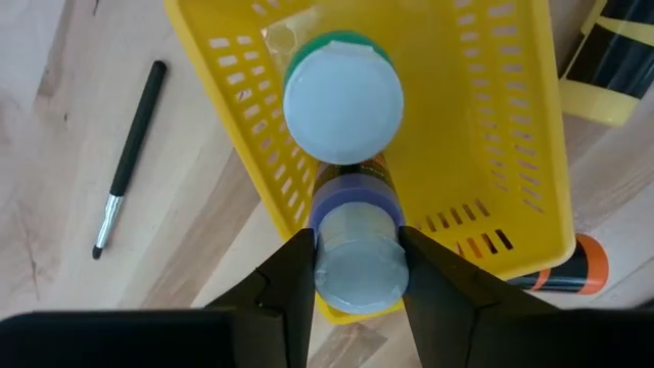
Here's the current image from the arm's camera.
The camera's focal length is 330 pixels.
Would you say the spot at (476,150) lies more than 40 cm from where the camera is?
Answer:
No.
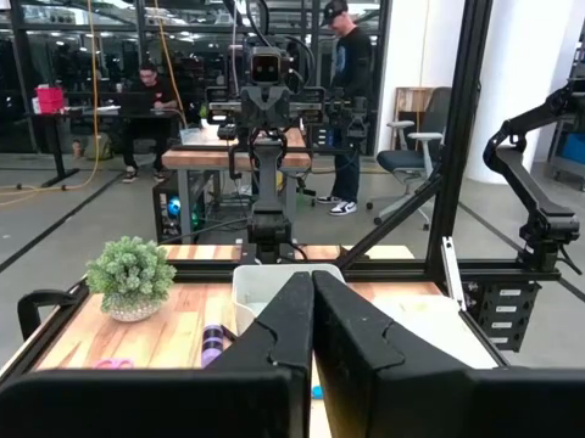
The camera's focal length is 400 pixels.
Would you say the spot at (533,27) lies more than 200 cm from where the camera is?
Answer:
Yes.
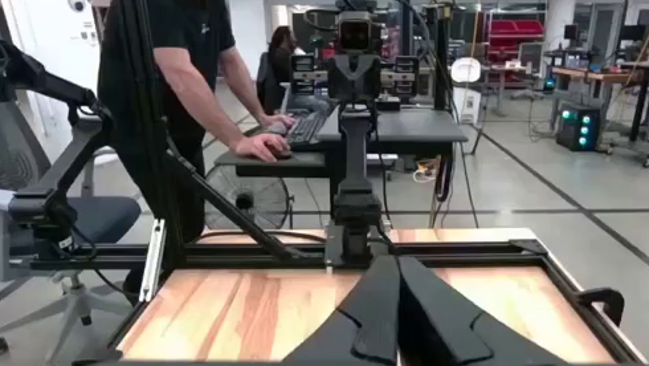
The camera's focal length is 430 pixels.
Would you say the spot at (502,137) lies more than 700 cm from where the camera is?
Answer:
No.
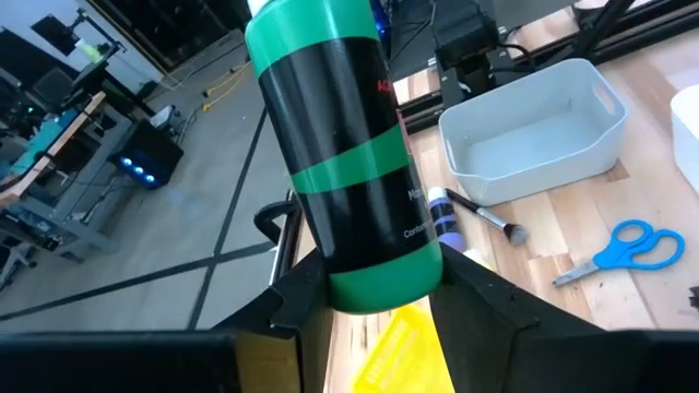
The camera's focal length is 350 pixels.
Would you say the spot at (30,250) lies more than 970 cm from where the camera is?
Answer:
No.
